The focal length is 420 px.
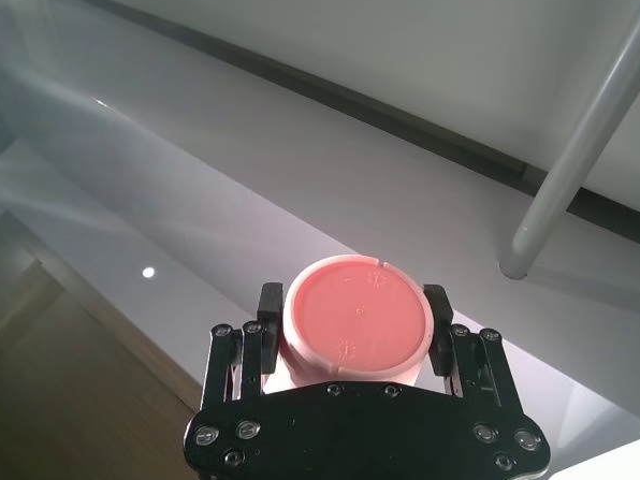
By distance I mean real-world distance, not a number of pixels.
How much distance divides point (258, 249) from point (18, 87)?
1063 mm

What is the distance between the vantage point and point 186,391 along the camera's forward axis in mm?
1174

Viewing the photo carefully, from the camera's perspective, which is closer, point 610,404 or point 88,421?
point 610,404

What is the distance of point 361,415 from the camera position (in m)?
0.108

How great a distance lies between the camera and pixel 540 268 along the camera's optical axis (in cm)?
74.2

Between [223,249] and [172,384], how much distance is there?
1.405 ft

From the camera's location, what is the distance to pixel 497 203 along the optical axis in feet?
2.834

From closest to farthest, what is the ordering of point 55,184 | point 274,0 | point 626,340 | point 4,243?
point 626,340, point 274,0, point 4,243, point 55,184

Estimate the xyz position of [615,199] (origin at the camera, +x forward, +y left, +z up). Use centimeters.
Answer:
(78.4, -55.6, 7.7)

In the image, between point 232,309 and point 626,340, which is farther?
point 232,309

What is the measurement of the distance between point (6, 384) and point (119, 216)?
62.9 centimetres

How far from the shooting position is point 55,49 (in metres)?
1.279

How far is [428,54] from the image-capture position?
835 mm

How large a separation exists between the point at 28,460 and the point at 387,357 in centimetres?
138.5

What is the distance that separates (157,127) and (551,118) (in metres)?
0.843

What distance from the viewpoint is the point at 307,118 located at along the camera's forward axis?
1.050 metres

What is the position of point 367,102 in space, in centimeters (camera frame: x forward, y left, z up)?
(107.5, -12.1, 34.8)

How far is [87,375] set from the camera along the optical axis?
125.6 centimetres

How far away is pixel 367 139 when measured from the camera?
3.293ft

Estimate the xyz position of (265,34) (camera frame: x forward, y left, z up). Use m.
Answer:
(1.099, 0.140, 0.531)

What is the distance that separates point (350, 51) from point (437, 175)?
343mm

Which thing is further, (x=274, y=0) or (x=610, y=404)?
(x=274, y=0)

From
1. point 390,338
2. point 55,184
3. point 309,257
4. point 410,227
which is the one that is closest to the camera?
point 390,338
